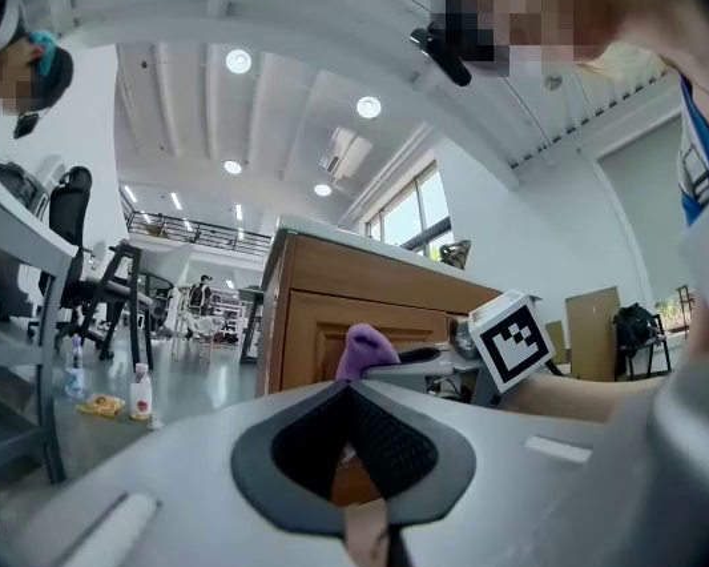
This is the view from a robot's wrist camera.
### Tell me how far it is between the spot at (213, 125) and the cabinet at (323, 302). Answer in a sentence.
It comes to 598.4 cm.

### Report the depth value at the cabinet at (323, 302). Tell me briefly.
About 24.4 cm.

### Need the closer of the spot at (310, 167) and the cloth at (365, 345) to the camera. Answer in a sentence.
The closer one is the cloth at (365, 345).

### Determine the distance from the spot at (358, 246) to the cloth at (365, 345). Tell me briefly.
Somewhere around 14.0 cm.

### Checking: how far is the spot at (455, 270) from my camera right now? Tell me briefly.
Approximately 40.3 cm.

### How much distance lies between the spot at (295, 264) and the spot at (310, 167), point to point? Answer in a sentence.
My estimate is 587.5 cm.

